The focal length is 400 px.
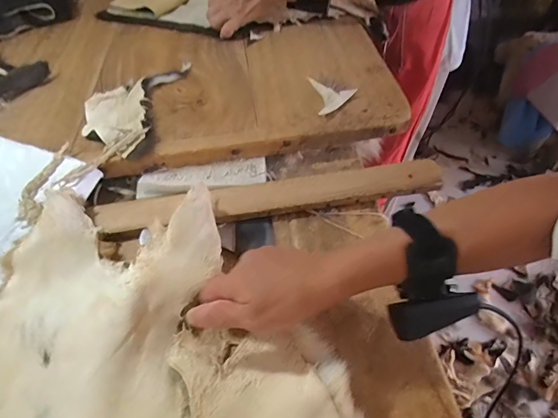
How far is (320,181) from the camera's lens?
0.465 m

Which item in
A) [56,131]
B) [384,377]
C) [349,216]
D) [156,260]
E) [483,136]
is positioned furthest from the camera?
[483,136]

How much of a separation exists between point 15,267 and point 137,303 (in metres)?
0.145

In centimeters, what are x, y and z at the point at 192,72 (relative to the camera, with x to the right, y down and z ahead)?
(-12.8, -20.3, 61.4)

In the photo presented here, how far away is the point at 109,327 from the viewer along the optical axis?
33.4 centimetres

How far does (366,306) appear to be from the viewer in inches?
15.04

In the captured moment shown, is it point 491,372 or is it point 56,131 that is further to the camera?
point 491,372

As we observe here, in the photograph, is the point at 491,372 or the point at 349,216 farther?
the point at 491,372

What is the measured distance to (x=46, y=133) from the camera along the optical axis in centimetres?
53.5

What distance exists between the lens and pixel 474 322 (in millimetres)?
1269

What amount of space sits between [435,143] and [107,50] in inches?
60.63

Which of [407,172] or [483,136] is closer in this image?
[407,172]

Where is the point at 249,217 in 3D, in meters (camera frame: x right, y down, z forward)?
(-0.032, 0.010, 0.450)

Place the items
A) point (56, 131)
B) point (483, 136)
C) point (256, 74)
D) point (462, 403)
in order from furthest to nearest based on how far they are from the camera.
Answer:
point (483, 136) → point (462, 403) → point (256, 74) → point (56, 131)

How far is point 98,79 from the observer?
61.4 cm

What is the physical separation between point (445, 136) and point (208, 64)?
1.527 meters

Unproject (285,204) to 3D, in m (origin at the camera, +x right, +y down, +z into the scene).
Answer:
(0.008, -0.004, 0.450)

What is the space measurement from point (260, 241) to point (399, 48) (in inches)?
21.73

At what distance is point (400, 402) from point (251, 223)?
23.3 centimetres

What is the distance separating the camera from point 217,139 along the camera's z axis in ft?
1.632

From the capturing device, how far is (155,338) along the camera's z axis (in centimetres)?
34.4

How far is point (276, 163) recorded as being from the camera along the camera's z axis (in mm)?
507

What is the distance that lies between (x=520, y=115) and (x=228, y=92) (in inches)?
50.29
